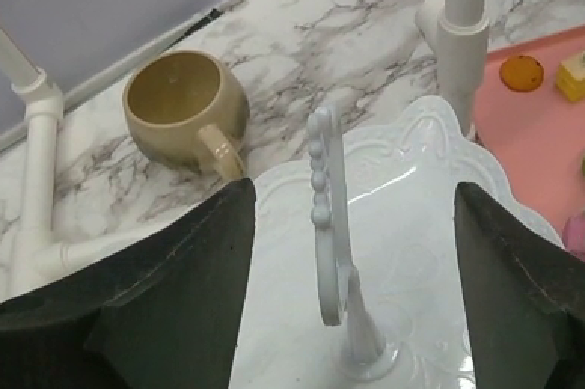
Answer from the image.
[request] Looking at the image, are the gripper's fingertips to the left or to the right of the small orange round pastry near (520, 71)?
[reply] Left.
[request] Is the pink tray near (542, 134) to the left or right of the gripper in the image?
[reply] Right.
[request] can you tell me if the pink tray near (542, 134) is down or up from the small orange round pastry near (520, 71) in the picture?
[reply] Down.
